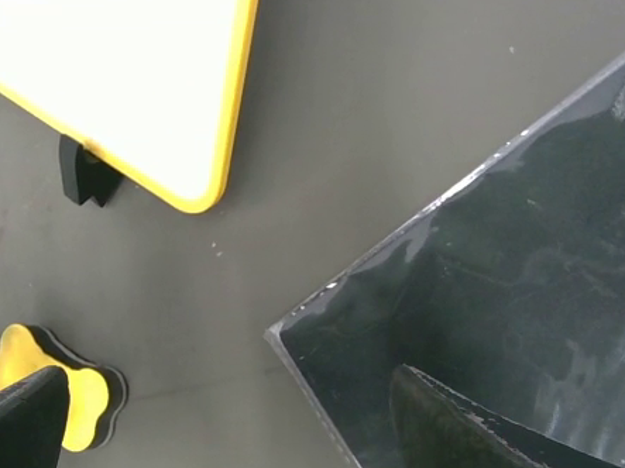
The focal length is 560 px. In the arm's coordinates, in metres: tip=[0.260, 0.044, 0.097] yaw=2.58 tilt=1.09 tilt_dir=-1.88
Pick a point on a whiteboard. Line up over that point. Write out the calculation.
Whiteboard: pixel (124, 51)
Spot straight below the gripper: (315, 382)
Error right in the picture ≈ -0.056 m
Error up in the picture ≈ 0.125 m
Picture right, in the arm's axes = (cos(yaw), sin(yaw)) = (cos(2.58), sin(2.58)) = (-0.846, 0.533)
Picture up, in the arm's axes = (-sin(yaw), cos(yaw)) = (-0.533, -0.846)
Move = error right × picture right + error up × picture up = -0.056 × (-0.846, 0.533) + 0.125 × (-0.533, -0.846) = (-0.019, -0.136) m
Target = tip + move = (0.260, 0.044) + (-0.019, -0.136) = (0.241, -0.092) m
Length of the move = √((-0.019)² + (-0.136)²) = 0.137 m
Lined up to begin with (within 0.02 m)? 0.137 ≥ 0.02, so no
